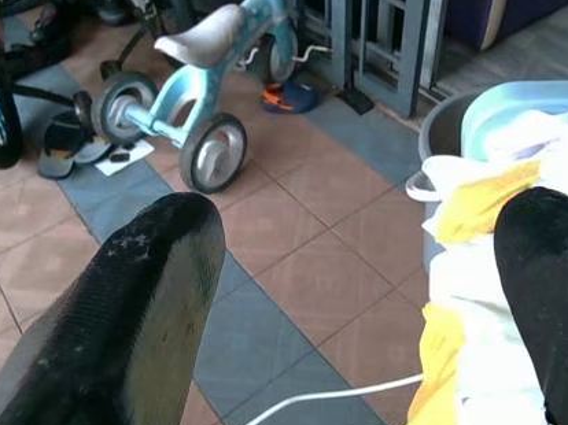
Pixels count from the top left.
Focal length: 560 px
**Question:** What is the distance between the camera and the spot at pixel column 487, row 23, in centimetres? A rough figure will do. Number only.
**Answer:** 137

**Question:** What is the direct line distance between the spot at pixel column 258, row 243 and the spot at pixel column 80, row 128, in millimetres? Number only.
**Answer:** 545

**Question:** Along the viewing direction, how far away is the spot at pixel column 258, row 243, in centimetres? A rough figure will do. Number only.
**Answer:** 110

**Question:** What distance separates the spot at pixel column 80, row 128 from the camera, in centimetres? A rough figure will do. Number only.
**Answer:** 133

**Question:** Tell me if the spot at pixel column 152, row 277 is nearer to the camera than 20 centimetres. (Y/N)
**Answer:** Y.

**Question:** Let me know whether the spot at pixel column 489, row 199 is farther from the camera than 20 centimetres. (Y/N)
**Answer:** Y.

